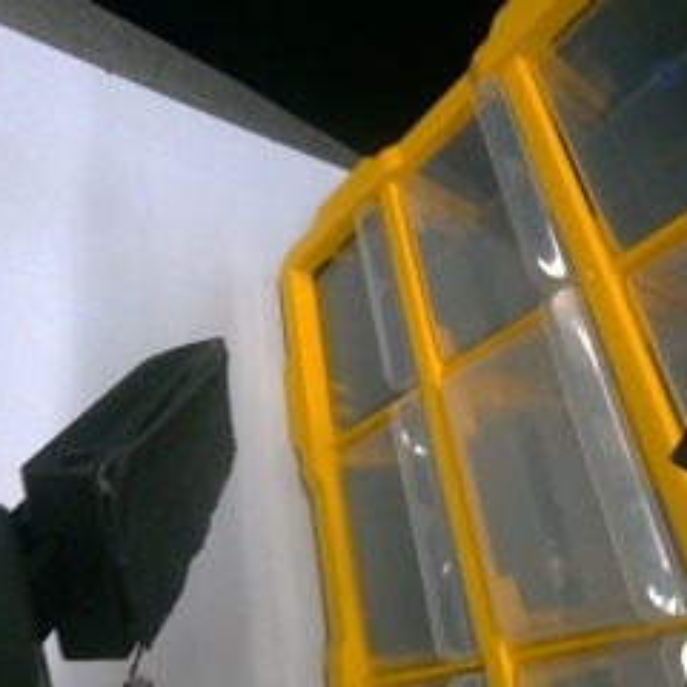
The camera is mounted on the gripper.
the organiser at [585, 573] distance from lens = 22.3 cm
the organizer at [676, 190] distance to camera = 22.4 cm
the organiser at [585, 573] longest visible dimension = 11.6 cm
